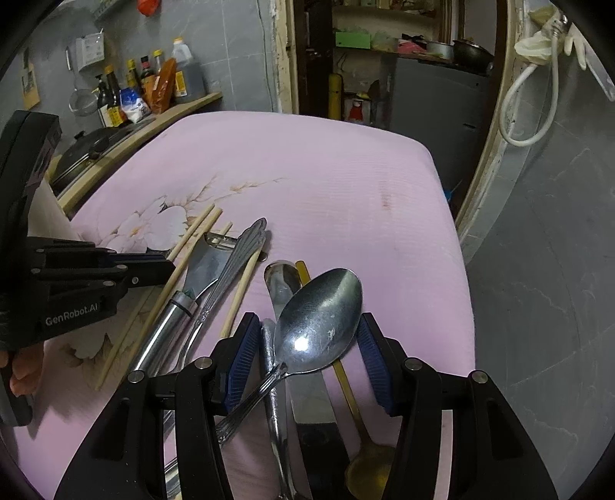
Distance to the surface at x=339, y=59 exceeds distance to the knife at x=307, y=399 by how much?
1: 2543 millimeters
2: 5172 millimeters
3: 1251 millimeters
4: 10517 millimeters
3
Pick the farther one: the surface at x=320, y=453 or the surface at x=265, y=324.
1: the surface at x=265, y=324
2: the surface at x=320, y=453
1
Tell me: the surface at x=494, y=322 or the surface at x=323, y=384, which is nearer the camera?
1: the surface at x=323, y=384
2: the surface at x=494, y=322
1
How far is the surface at x=363, y=444 to the knife at x=307, y=399?
1: 24 millimeters
2: 35 millimeters
2
Depth reading at the surface at x=363, y=444?
1: 81 millimeters
2: 30 millimeters
3: 49 millimeters
1
In this photo, does the surface at x=340, y=420 lie less than 160 millimeters from the point the shot was taken from?
1: Yes
2: No
1
